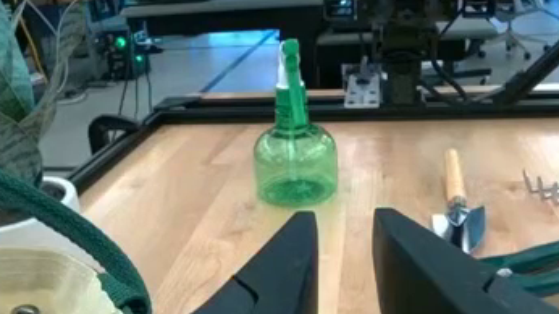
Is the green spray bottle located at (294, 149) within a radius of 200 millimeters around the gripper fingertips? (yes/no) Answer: no
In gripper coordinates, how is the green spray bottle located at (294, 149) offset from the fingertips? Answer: left: 7 millimeters / down: 128 millimeters / forward: 373 millimeters
